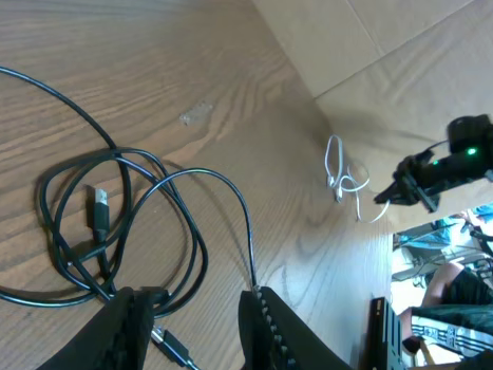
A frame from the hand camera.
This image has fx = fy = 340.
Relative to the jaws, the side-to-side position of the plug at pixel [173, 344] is 0.7 inches to the left.
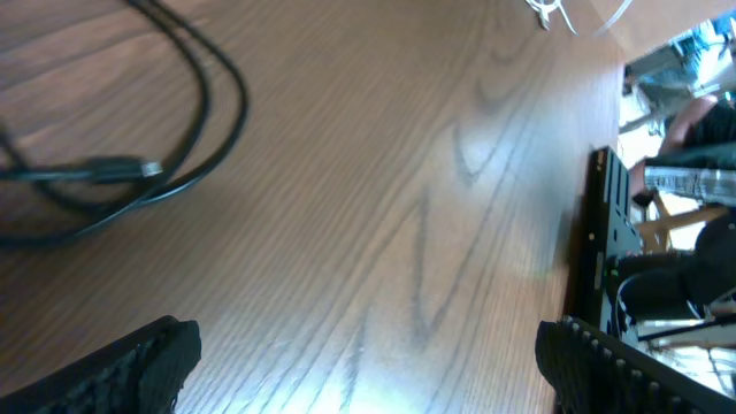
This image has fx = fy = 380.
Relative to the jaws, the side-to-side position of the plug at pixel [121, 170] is 4.3 inches to the left.
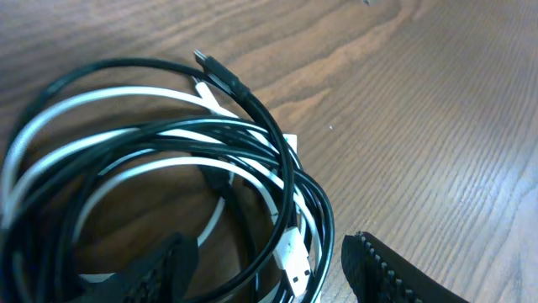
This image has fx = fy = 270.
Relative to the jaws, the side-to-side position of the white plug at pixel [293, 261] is 0.4 inches to the right.
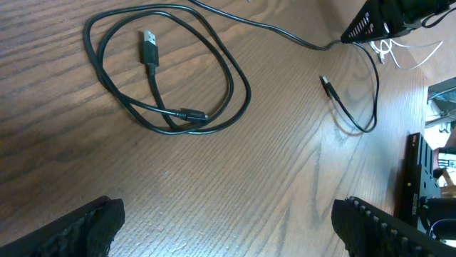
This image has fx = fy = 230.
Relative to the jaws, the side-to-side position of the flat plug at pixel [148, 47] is 3.0 inches to the left.
